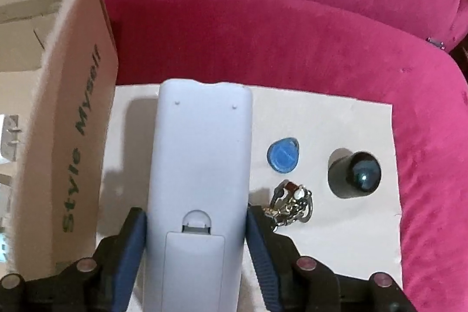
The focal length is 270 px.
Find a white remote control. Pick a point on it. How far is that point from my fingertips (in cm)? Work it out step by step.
Where the fingertips would meet: pixel (198, 217), depth ≈ 12.9 cm
White remote control: pixel (199, 191), depth ≈ 11.3 cm
Forward = object depth - fingertip depth = 11.3 - 12.9 = -1.6 cm
Right of the fingertips ≈ 0.1 cm
Down from the fingertips ≈ -1.6 cm
Distance = √(forward² + right² + down²) = √((-1.6)² + 0.1² + (-1.6)²) = 2.3 cm
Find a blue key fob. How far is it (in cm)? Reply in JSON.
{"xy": [283, 154], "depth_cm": 21.2}
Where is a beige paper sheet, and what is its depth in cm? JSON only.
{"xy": [345, 121], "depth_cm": 22.7}
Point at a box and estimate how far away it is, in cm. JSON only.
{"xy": [80, 113], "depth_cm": 15.6}
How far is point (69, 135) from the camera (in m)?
0.140
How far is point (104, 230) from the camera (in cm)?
19.3
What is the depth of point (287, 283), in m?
0.069
